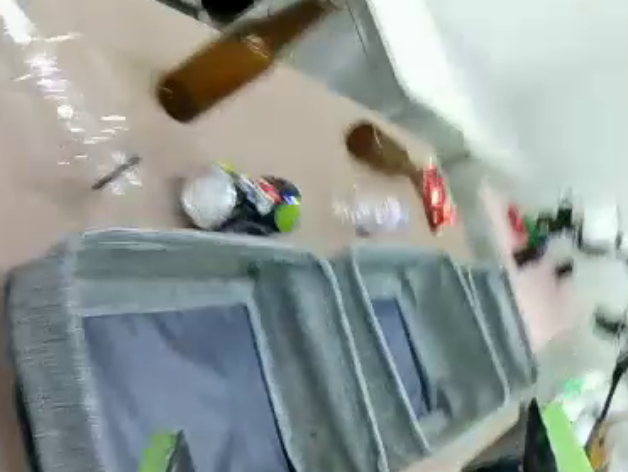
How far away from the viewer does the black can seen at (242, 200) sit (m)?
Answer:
~0.528 m
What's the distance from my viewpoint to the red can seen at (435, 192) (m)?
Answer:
~1.116 m
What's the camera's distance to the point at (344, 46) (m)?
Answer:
~1.820 m
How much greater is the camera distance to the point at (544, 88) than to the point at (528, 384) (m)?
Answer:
~2.565 m
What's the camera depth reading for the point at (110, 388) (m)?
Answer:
~0.386 m
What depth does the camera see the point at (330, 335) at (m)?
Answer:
~0.531 m
